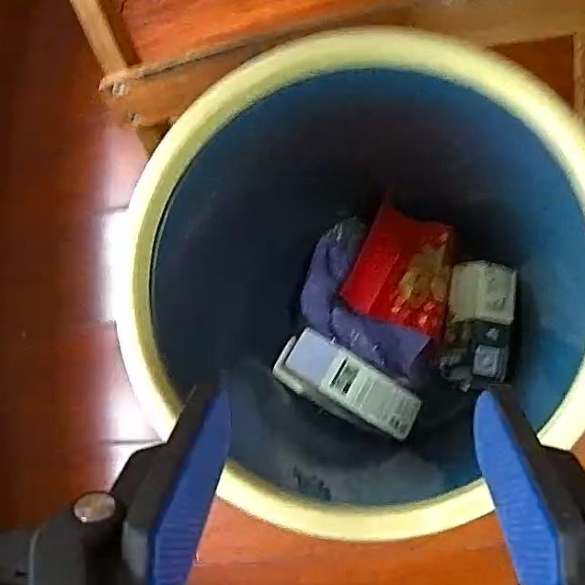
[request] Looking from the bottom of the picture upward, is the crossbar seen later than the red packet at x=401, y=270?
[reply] yes
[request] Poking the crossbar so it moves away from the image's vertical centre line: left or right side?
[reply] left
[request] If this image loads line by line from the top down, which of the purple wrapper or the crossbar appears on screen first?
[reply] the crossbar
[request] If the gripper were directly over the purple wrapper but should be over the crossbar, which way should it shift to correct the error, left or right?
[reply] right
